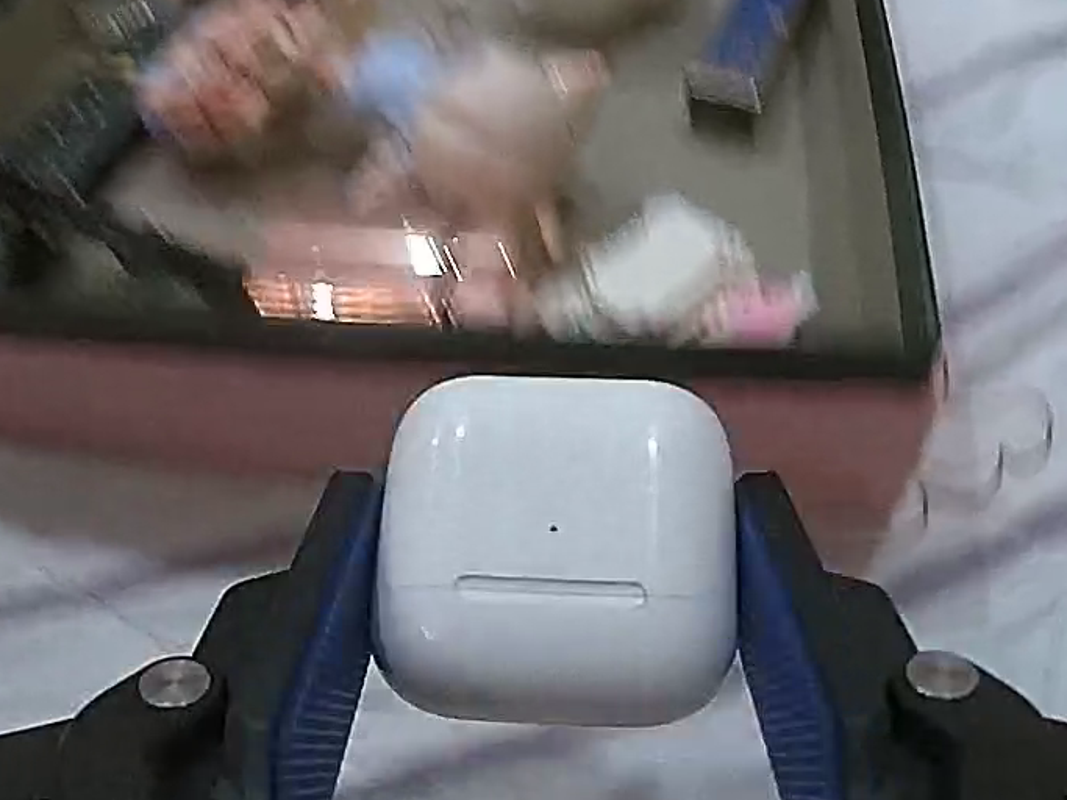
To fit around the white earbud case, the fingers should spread 4 cm.
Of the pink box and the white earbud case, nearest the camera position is the white earbud case.
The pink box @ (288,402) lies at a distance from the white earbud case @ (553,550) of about 9 cm.
